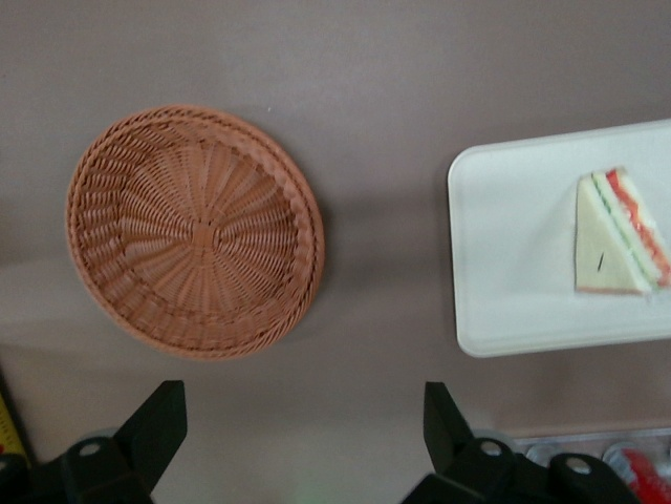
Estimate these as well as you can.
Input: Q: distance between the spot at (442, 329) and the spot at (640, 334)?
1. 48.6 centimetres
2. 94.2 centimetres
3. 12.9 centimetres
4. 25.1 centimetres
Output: 4
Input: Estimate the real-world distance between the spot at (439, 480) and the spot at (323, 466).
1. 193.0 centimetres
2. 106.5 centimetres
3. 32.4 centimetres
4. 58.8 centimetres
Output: 4
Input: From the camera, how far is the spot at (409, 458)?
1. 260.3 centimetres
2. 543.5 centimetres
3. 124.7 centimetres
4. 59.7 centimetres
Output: 4
